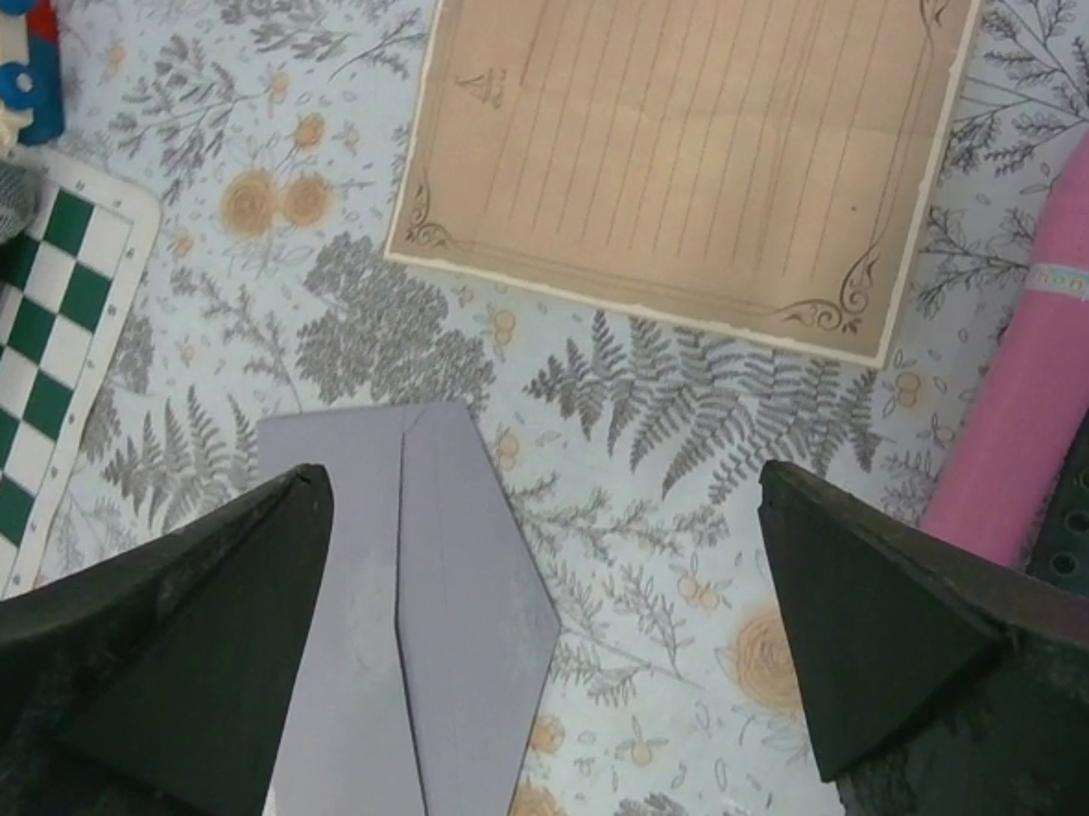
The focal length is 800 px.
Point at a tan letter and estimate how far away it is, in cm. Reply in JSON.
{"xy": [691, 124], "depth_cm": 36.0}
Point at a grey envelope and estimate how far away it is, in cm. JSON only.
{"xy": [405, 613], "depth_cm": 39.9}
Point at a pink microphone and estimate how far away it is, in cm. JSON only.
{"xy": [1078, 327], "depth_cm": 26.7}
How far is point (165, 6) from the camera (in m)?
0.490
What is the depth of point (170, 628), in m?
0.087
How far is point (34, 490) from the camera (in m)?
0.504
